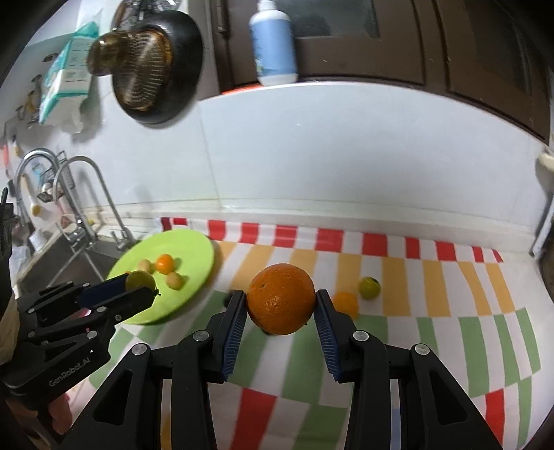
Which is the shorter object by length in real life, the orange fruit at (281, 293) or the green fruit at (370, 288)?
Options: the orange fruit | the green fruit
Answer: the green fruit
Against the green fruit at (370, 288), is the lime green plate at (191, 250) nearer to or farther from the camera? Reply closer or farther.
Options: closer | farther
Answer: farther
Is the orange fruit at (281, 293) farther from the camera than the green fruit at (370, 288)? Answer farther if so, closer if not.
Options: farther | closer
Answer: closer
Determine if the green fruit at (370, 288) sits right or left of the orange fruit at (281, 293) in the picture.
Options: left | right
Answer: right
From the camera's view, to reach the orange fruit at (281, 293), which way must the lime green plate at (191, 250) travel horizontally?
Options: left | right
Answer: right
